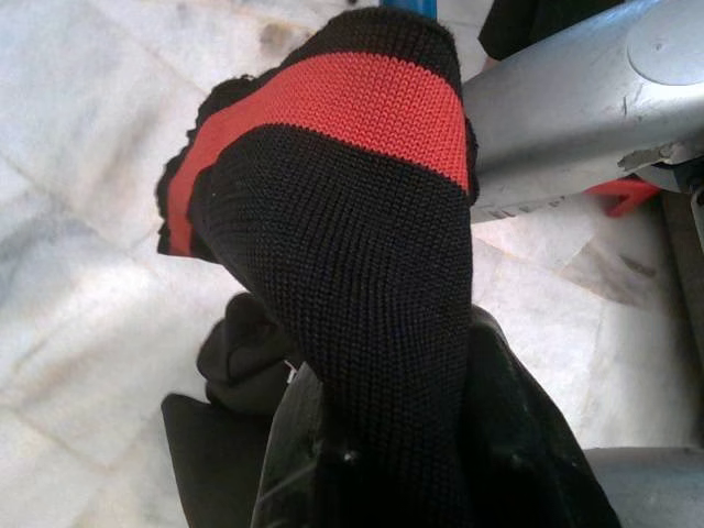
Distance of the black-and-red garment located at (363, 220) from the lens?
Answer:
6.1 cm
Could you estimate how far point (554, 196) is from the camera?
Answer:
23.5 cm
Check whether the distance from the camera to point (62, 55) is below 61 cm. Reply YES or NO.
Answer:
NO
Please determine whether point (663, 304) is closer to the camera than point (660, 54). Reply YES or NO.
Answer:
NO
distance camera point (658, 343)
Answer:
92.2 cm
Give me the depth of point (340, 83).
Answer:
6.8 cm
